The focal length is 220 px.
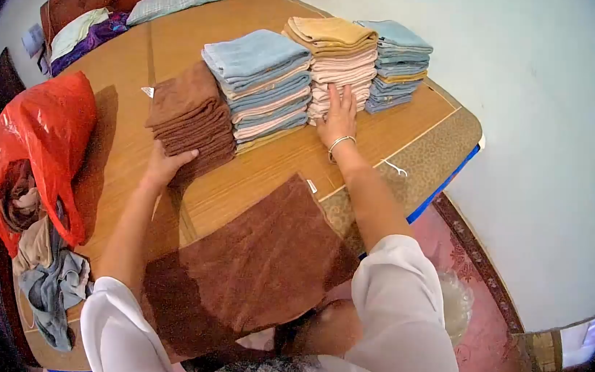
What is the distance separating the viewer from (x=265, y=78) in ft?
1.16

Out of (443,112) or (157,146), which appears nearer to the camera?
(157,146)

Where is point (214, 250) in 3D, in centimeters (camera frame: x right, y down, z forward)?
(-14.5, 11.4, 36.0)

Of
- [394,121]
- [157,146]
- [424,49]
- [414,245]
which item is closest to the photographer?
[414,245]

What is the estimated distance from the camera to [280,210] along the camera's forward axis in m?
0.41

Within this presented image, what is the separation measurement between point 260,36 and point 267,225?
0.39 metres

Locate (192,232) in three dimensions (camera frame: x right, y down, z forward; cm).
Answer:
(-19.2, 8.8, 37.0)

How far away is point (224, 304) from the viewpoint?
331mm

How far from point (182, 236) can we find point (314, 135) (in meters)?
0.35

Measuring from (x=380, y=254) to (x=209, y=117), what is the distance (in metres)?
0.33

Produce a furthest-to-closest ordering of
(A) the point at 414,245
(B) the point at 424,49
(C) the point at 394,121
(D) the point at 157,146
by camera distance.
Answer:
(C) the point at 394,121, (B) the point at 424,49, (D) the point at 157,146, (A) the point at 414,245

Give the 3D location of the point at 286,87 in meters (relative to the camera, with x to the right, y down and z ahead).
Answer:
(-0.021, -0.182, 0.386)

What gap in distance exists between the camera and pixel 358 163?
362 millimetres

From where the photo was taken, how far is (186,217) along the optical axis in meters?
0.38

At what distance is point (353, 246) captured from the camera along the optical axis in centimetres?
39.5

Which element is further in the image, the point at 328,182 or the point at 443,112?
the point at 443,112

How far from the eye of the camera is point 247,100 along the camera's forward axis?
1.203 feet

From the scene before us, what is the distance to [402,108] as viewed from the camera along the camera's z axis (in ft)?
1.80

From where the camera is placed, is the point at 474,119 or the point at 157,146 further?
the point at 474,119

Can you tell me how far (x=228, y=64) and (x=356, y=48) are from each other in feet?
0.84

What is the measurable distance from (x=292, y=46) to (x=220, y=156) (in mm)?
256

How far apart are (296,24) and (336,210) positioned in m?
0.40

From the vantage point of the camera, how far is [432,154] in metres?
0.48
